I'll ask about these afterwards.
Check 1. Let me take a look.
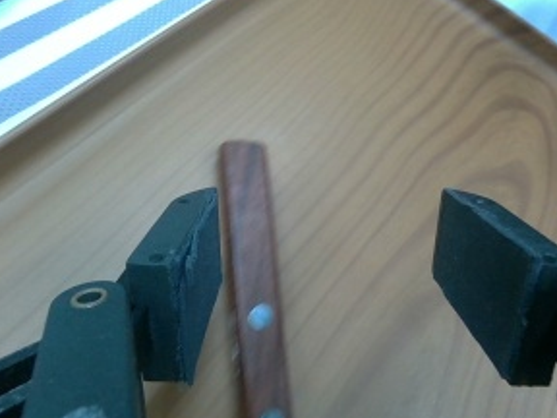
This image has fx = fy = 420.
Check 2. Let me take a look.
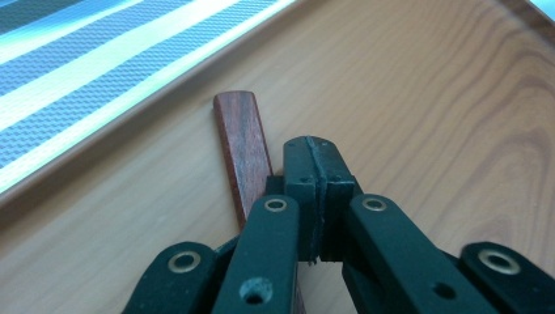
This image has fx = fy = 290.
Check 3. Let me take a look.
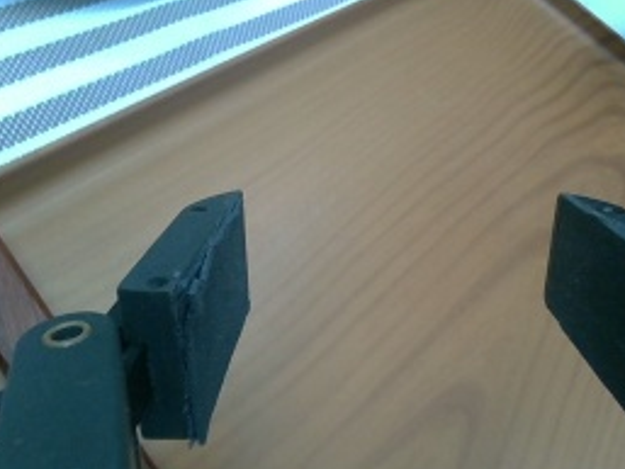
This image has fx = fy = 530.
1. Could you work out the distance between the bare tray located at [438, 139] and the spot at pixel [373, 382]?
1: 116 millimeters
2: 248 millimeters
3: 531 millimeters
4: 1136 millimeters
1: 116 millimeters
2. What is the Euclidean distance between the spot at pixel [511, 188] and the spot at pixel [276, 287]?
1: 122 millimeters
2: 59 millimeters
1: 122 millimeters
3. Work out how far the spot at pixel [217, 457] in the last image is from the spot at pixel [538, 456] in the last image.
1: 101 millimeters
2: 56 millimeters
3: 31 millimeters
1: 101 millimeters
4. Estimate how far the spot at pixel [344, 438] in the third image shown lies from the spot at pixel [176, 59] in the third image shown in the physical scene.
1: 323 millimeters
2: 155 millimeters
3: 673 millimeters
2: 155 millimeters
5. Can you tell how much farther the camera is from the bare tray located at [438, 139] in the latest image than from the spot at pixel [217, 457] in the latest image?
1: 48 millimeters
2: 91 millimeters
2: 91 millimeters
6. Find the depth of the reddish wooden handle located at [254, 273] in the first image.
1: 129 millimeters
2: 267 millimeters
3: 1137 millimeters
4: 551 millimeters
1: 129 millimeters
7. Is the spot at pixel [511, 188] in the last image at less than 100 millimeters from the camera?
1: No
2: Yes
1: No
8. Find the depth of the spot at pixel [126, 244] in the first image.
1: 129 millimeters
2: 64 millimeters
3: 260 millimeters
1: 129 millimeters
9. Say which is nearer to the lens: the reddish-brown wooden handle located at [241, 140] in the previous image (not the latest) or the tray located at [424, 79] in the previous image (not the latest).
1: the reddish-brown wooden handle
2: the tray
1: the reddish-brown wooden handle
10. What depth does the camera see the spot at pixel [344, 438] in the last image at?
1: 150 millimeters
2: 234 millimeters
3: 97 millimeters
1: 150 millimeters
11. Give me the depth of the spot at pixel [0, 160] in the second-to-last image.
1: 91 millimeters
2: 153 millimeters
1: 91 millimeters
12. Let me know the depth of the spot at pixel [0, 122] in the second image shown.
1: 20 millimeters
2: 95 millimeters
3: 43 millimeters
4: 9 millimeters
2: 95 millimeters
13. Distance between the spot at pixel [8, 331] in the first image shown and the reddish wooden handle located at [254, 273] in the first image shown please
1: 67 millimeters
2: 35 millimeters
1: 67 millimeters
